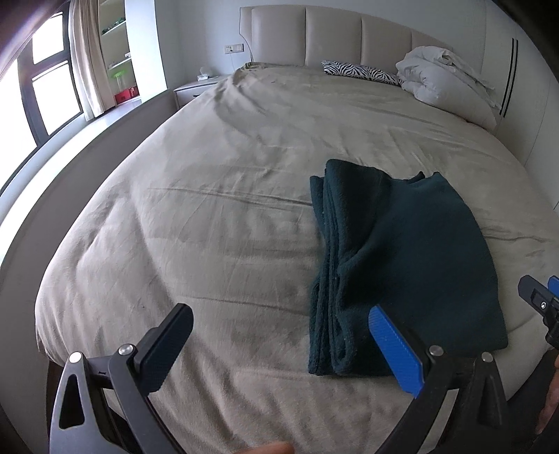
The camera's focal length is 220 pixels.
Determine the additional camera distance of the surface at [338, 97] over the surface at [153, 293]. Give it in inches.
Answer: Estimated 17.9 inches.
Compute the depth of the surface at [115, 263] in camera coordinates. Give it in inches.
Answer: I'd say 9.0 inches.
I'm trying to figure out how much farther back the surface at [216, 152] is than the surface at [390, 359]. Any idea? Give it in inches.
Answer: My estimate is 11.3 inches.
The surface at [202, 155] or the surface at [227, 235], farther from camera?
Answer: It would be the surface at [202, 155].
